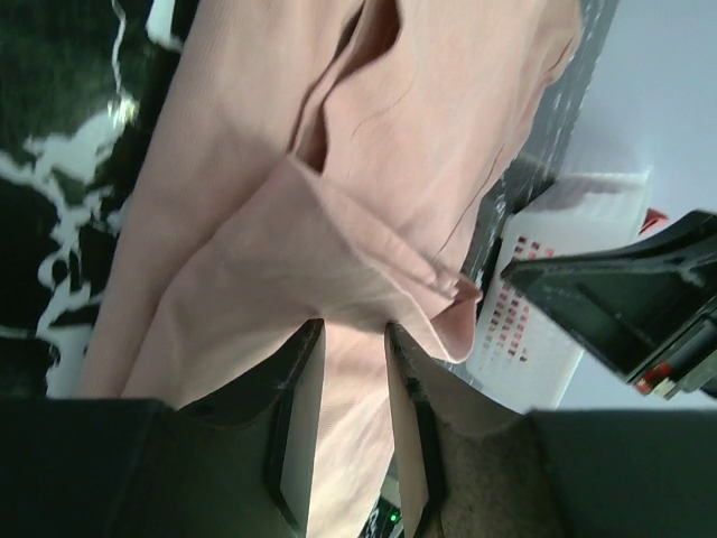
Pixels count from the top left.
The distance between the lens and the cloth @ column 337, row 168 is 13.9 cm.
The point at column 525, row 29 sits 20.8 cm from the camera.
Compared with the point at column 145, row 211, the point at column 242, row 299 is farther from the lens by 3.1 cm.
distance from the cloth @ column 337, row 168 to the point at column 81, row 21 is roughly 7.6 cm
The estimated depth of the point at column 262, row 276 from the camera is 12.9 cm.
